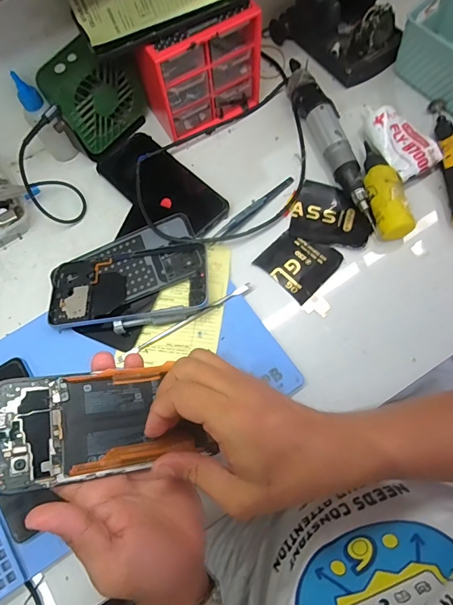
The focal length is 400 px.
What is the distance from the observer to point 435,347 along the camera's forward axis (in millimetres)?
407

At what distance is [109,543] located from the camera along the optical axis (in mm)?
246

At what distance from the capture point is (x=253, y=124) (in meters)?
0.52

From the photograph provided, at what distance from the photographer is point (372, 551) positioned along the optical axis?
30.9 centimetres

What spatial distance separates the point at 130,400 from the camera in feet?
1.02

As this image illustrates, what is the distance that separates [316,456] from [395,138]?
38.8cm

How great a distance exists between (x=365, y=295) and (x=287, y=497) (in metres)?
0.25

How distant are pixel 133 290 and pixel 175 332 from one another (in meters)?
0.06

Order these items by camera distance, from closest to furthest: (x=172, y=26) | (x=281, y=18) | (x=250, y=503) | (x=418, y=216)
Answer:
(x=250, y=503) < (x=172, y=26) < (x=418, y=216) < (x=281, y=18)

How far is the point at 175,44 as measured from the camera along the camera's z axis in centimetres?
40.5

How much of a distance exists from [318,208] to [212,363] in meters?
0.26

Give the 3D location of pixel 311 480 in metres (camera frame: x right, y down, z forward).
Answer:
(0.056, 0.117, 0.257)

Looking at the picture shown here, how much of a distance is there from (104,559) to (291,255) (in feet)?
1.09

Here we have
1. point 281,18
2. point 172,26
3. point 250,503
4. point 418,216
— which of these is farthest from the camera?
point 281,18

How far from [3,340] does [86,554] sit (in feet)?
0.89

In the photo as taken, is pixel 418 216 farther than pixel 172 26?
Yes

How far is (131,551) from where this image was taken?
0.25m

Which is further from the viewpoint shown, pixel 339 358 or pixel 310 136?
pixel 310 136

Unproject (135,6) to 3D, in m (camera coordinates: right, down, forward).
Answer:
(-0.089, -0.287, 0.397)

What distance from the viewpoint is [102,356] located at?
320mm

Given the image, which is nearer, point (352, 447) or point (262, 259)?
point (352, 447)

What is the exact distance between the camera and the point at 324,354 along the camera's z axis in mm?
416

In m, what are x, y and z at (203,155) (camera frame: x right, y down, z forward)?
(-0.029, -0.182, 0.503)
